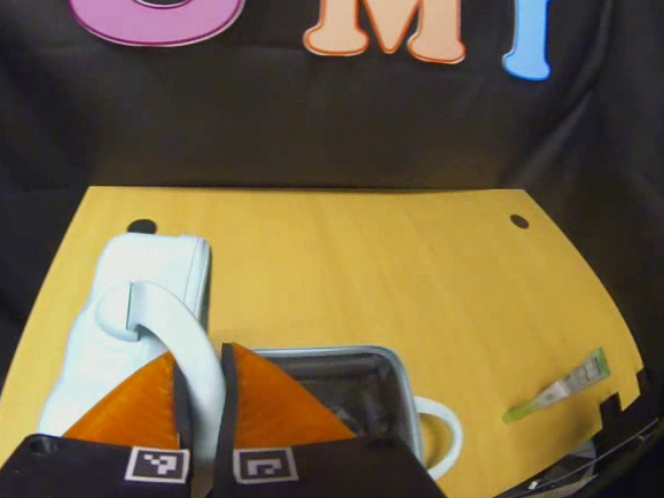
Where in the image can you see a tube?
[559, 384]

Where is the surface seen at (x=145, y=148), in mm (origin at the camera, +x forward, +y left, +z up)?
(578, 335, 206)

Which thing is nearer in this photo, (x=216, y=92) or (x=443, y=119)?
(x=216, y=92)

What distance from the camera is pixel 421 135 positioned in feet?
2.412

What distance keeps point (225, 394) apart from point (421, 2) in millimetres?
672

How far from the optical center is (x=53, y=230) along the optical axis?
63.9 centimetres

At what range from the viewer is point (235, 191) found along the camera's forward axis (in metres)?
0.715

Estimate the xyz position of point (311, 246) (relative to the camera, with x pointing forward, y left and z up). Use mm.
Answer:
(647, 36, 6)

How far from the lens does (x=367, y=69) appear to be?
57.0 cm

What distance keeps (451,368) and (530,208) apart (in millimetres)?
635

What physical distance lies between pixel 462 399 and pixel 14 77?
913 millimetres

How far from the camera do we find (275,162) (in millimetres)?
688

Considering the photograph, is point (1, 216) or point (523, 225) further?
point (523, 225)

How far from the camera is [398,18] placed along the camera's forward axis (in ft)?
1.651

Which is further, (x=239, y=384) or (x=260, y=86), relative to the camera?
(x=260, y=86)

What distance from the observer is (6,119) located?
1.358 ft

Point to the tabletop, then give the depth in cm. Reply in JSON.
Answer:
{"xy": [375, 272], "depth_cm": 63.6}

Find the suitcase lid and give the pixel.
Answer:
(134, 295)

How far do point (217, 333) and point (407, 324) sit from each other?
290 mm

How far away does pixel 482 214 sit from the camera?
2.784 ft
